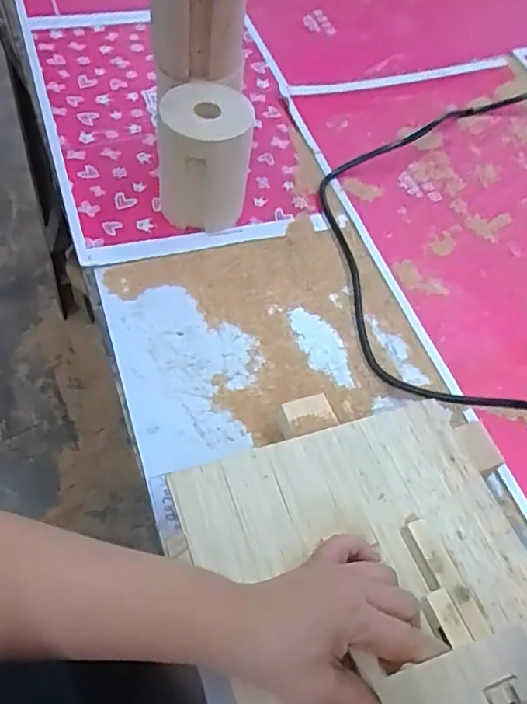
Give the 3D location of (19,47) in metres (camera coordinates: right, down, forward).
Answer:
(-0.337, -0.416, 0.835)

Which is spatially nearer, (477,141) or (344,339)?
(344,339)

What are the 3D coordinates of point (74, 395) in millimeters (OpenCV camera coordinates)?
(-405, 96, 1236)

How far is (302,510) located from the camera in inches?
15.26

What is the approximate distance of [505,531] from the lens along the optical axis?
398 millimetres

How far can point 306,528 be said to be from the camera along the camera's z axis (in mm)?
378

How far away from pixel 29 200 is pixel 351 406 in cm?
129.4

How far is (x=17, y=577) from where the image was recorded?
0.28 meters

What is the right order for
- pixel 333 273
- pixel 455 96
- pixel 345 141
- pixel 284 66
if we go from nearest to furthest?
pixel 333 273 → pixel 345 141 → pixel 455 96 → pixel 284 66

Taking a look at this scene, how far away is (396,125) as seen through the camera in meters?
0.70

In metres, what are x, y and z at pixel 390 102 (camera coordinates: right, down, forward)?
(0.148, -0.291, 0.735)

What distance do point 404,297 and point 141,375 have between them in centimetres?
25.4

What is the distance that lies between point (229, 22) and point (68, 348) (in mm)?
909

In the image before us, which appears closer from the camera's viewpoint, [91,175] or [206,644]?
[206,644]

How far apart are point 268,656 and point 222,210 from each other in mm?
398

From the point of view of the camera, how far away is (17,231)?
1.47 m

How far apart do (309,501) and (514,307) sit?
0.30 meters

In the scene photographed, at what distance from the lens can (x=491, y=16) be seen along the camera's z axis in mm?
851

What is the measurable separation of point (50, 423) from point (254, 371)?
0.83 meters

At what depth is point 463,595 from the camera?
36.1cm

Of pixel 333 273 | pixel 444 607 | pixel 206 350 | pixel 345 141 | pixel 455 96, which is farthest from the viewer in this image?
pixel 455 96

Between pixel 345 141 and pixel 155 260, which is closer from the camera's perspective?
pixel 155 260

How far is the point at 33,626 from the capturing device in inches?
10.77
